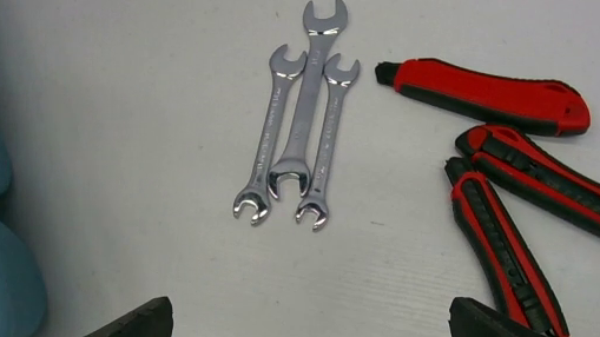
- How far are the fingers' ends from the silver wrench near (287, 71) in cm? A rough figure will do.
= 29
